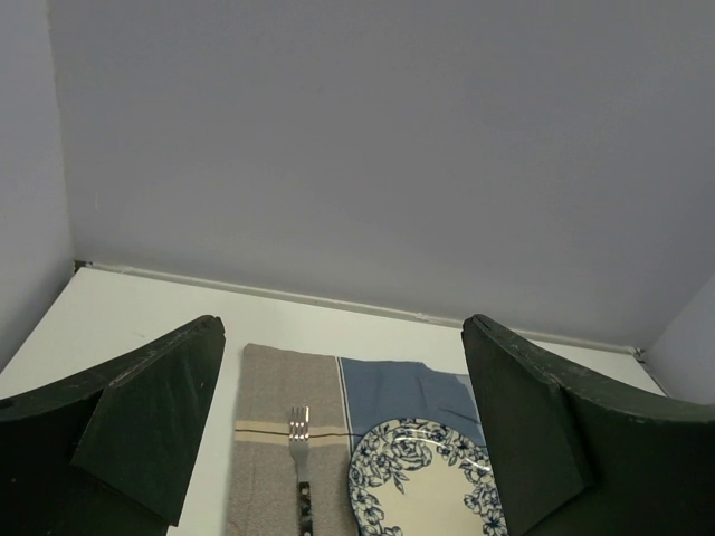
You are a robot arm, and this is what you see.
Operator: Lateral offset, tool tip to the fork (inches)?
Robot: left by 2.8
Operator: How far does the arm still need to advance before the fingertips are even with the fork (inches)?
Robot: 4.2
